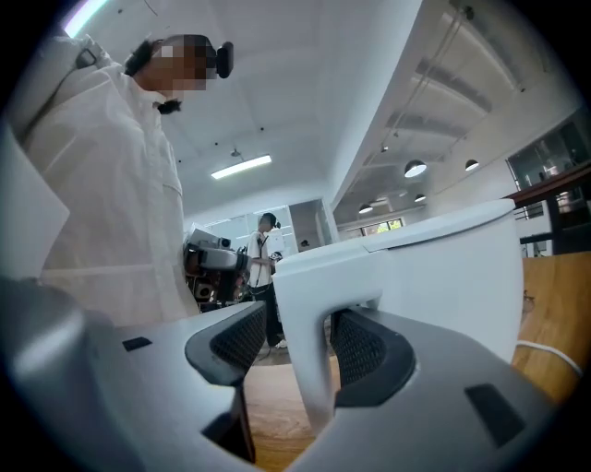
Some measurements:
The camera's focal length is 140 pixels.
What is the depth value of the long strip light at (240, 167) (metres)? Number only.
2.40

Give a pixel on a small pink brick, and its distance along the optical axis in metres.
Small pink brick not found.

